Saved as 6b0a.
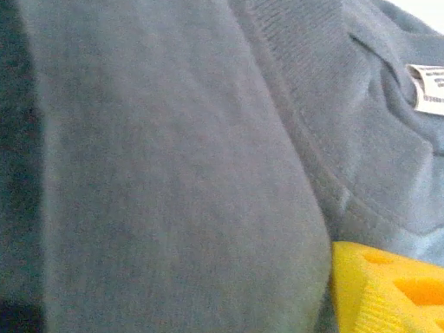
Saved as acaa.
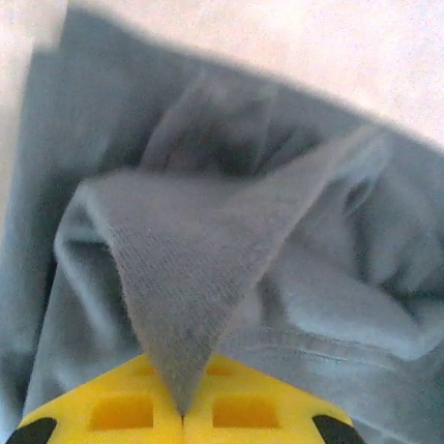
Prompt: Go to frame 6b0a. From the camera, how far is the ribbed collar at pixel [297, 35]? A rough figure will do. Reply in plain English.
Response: Measured from the camera, the ribbed collar at pixel [297, 35] is 10 cm away.

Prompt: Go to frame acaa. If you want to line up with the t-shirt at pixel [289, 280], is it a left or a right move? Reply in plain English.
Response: For alignment with the t-shirt at pixel [289, 280], the direction of travel is right.

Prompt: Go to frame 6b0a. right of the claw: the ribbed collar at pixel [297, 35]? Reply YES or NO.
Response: YES

